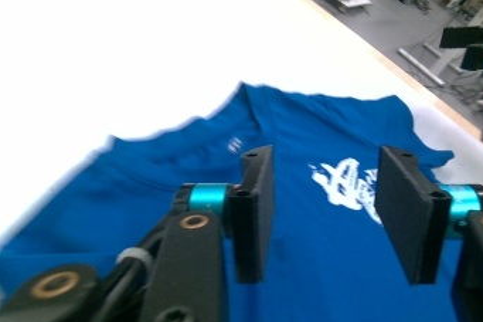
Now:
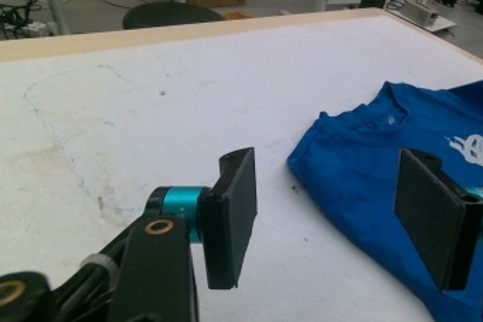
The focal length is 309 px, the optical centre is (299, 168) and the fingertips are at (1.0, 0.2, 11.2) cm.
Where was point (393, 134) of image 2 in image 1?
[229, 166]
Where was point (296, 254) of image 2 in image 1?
out of view
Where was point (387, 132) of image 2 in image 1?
[220, 165]
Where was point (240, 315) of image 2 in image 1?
out of view
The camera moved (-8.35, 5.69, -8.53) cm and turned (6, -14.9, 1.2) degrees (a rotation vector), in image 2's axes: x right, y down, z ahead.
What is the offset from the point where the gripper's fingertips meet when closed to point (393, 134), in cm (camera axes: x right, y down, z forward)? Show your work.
Match in image 1: (229, 166)
Lens distortion: small
With the camera's turn undone = (229, 166) rotated by (-6, 14.9, -1.2) degrees = (311, 199)
Shift in x = 311 − 393 = -82 px
Pixels from centre = 311 − 299 = 12 px
Depth = (focal length × move right − pixels from centre × move ahead) ÷ shift = (309 × (-8.35) − 12 × (-8.53)) ÷ (-82) = (-2580.15 − (-102.36)) ÷ (-82) = -2477.79 ÷ (-82) = 30.2 cm
Right of the camera = (x − centre x) × depth ÷ focal length = (393 − 299) × 30.2 ÷ 309 = 9.2 cm
Down from the camera = (y − centre y) × depth ÷ focal length = (134 − 168) × 30.2 ÷ 309 = -3.3 cm
From the fingertips = (right, down, depth) − fingertips = (9.2, -3.3, 30.2) − (1.0, 0.2, 11.2) = (8.2, -3.5, 19.0) cm
Between the fingers? no
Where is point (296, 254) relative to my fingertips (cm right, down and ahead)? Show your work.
Match in image 1: out of view, so can't triangulate
Depth ≈ 19.5 cm
Right of the camera = (x − centre x) × depth ÷ focal length = (296 − 299) × 19.5 ÷ 309 = -0.2 cm
Down from the camera = (y − centre y) × depth ÷ focal length = (254 − 168) × 19.5 ÷ 309 = 5.4 cm
From the fingertips = (right, down, depth) − fingertips = (-0.2, 5.4, 19.5) − (1.0, 0.2, 11.2) = (-1.2, 5.2, 8.3) cm
Between the fingers? no
